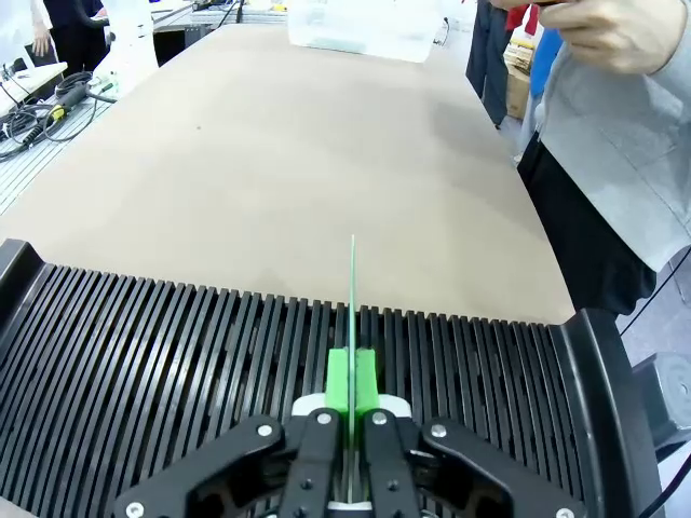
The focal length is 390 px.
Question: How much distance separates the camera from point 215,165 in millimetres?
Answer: 390 mm

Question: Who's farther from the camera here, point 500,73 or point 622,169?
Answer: point 500,73

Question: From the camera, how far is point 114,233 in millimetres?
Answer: 308 mm

